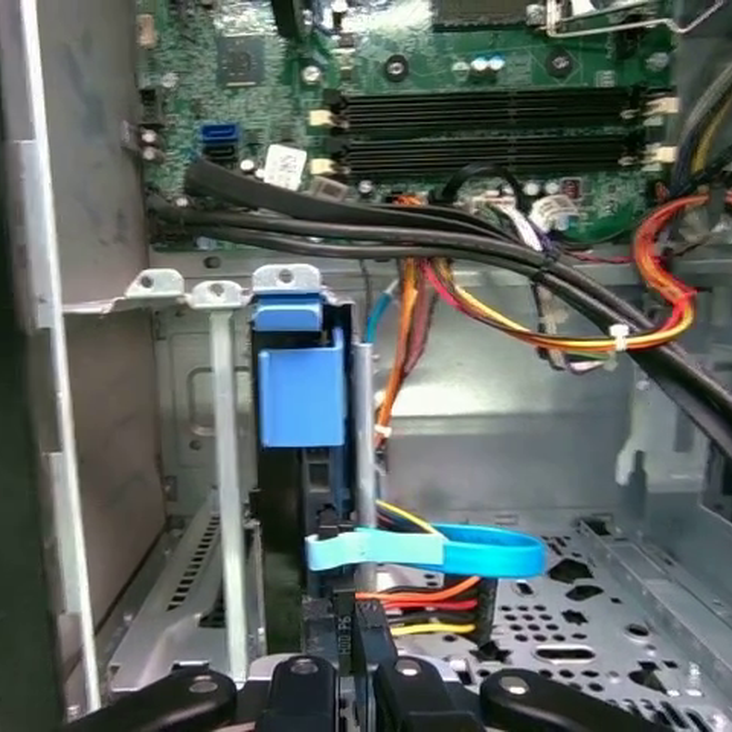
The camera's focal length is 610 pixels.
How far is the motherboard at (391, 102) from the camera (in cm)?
27.5
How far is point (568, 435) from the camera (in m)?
0.318
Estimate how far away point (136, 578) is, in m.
0.251
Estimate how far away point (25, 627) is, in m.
0.155
